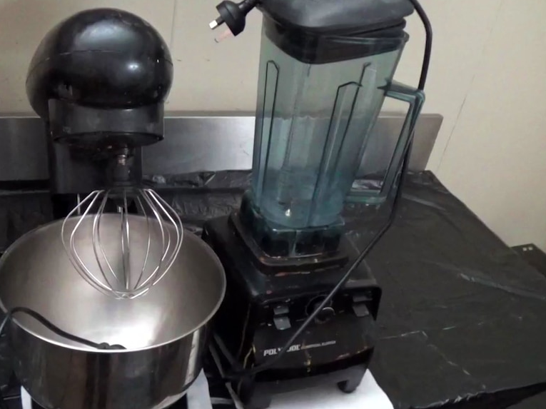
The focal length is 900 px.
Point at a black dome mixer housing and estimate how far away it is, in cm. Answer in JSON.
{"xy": [102, 80], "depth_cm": 78.7}
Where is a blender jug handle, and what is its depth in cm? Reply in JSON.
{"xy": [398, 148], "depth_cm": 91.3}
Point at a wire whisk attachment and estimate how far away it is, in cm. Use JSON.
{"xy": [122, 242], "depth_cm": 95.4}
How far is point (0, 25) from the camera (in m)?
1.081
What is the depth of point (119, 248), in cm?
96.4
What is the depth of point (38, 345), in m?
0.770
